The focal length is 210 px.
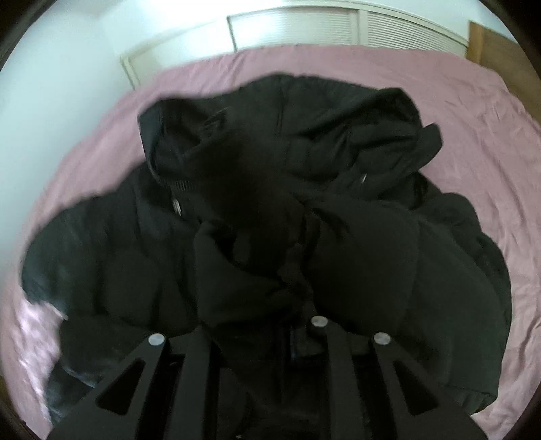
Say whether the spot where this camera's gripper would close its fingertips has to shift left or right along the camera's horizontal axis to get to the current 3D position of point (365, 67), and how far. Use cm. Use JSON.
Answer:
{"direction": "right", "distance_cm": 31.7}

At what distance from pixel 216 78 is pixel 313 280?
2.487 feet

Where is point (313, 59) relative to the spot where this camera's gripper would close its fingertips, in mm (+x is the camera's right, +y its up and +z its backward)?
(165, 638, -422)

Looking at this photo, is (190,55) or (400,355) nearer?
(400,355)

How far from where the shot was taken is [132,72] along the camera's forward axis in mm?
913

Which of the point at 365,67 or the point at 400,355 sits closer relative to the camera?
the point at 400,355

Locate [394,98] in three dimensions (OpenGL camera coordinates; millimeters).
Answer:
(183, 186, -216)

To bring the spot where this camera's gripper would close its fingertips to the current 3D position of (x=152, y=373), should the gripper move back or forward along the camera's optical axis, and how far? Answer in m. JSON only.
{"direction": "back", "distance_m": 0.079}

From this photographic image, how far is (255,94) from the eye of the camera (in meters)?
0.348

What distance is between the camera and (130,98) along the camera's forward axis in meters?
0.733

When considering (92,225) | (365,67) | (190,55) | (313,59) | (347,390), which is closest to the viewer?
(347,390)

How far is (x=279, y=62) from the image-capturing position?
1.880 feet

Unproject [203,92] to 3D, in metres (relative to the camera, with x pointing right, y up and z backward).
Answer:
(-0.200, 0.424, -0.536)

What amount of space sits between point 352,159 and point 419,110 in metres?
0.365

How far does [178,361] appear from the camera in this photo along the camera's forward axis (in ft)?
0.217

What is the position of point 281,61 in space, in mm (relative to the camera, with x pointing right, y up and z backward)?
(52, 602, -577)

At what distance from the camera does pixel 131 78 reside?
3.134 feet

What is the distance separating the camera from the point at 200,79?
62.7 cm

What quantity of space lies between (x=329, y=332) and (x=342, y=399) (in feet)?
0.110

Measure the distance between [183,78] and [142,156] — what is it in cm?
55.4

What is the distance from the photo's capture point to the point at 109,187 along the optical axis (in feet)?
1.244

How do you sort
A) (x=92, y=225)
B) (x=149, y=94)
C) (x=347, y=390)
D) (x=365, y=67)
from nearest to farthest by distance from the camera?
1. (x=347, y=390)
2. (x=92, y=225)
3. (x=365, y=67)
4. (x=149, y=94)

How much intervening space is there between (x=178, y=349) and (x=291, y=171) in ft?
0.692

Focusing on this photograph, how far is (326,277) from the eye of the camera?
0.379ft

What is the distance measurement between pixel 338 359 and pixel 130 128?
2.463 ft

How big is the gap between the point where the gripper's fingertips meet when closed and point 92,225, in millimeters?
293
